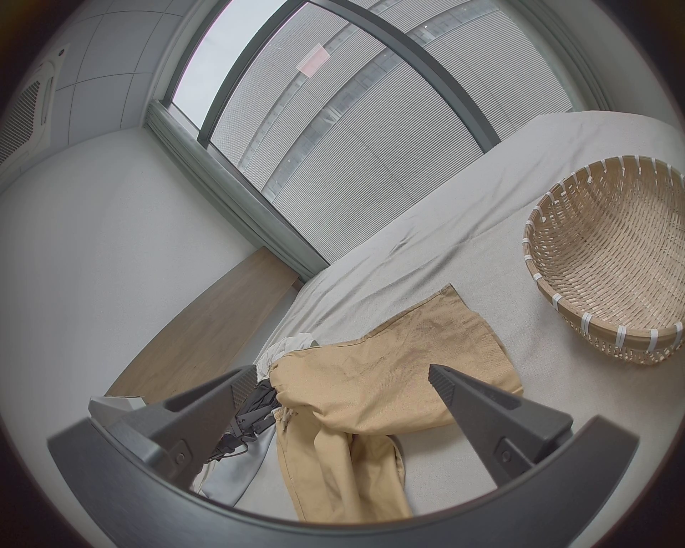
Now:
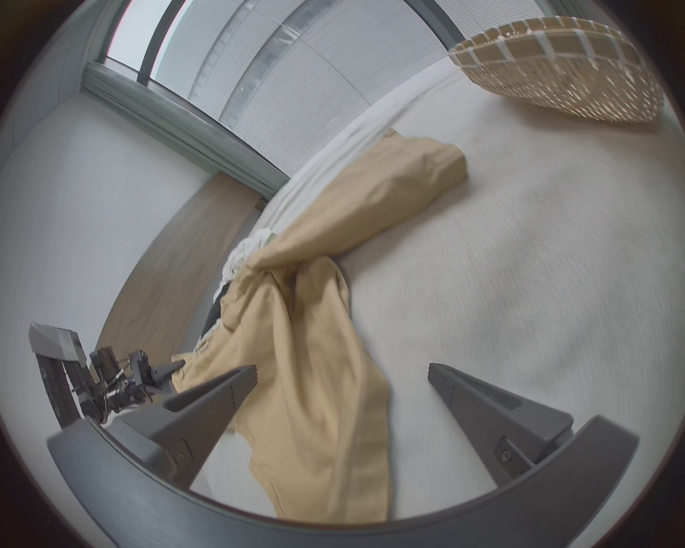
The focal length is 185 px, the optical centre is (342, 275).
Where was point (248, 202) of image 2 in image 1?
[286, 281]
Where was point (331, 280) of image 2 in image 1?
[390, 457]
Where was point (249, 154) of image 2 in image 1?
[293, 237]
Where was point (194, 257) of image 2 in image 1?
[227, 328]
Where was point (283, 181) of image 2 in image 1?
[321, 266]
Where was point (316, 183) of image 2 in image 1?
[363, 303]
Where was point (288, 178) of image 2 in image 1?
[326, 264]
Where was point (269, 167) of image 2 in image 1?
[309, 251]
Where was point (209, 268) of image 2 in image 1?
[240, 342]
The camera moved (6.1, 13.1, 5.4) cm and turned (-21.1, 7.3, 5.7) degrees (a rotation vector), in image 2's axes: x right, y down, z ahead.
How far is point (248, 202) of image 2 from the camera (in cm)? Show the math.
Match in image 1: (286, 281)
Lens distortion: too large to triangulate
Depth by eye ≈ 122.5 cm
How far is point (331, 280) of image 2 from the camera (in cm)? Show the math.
Match in image 1: (390, 457)
Lens distortion: too large to triangulate
Depth by eye ≈ 17.4 cm
